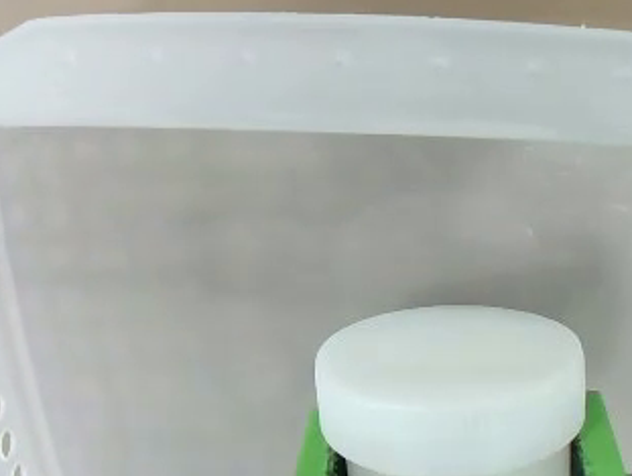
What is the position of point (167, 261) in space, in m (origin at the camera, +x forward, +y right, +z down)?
(0.169, -0.035, 0.005)

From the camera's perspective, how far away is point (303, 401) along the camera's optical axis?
0.18m

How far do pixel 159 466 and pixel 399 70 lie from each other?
15.6 centimetres

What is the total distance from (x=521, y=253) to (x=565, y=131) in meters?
0.09

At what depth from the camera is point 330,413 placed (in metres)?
0.13

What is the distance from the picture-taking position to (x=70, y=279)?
0.571ft

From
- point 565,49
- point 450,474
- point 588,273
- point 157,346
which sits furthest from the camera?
point 157,346

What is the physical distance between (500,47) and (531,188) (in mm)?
88

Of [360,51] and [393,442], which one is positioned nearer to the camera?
[360,51]

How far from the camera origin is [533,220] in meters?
0.16

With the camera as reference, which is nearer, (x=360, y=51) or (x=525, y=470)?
(x=360, y=51)

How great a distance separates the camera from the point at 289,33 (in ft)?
0.23

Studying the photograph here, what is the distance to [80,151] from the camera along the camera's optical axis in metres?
0.16

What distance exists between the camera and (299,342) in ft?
0.57

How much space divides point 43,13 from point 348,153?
7.5 cm

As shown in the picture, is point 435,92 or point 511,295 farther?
point 511,295

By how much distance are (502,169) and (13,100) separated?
0.342ft

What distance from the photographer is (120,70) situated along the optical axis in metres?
0.08

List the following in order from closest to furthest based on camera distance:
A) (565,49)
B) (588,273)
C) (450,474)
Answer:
(565,49), (450,474), (588,273)

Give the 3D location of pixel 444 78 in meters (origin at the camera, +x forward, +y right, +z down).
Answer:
(0.072, 0.013, -0.016)

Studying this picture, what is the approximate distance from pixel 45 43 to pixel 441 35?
4.2 centimetres

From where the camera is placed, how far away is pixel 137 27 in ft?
0.24

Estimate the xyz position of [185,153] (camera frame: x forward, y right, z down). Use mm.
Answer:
(159, -29, -18)
